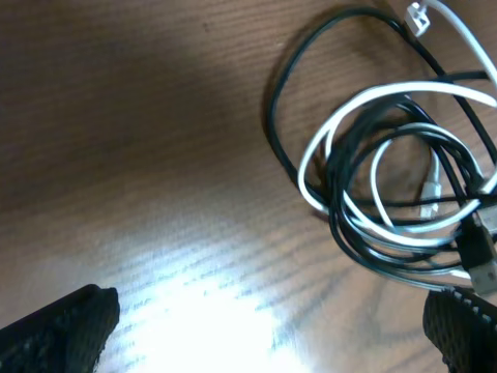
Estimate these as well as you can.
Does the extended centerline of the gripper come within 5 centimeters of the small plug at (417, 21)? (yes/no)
no
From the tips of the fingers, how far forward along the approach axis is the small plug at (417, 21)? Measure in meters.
0.156 meters forward.
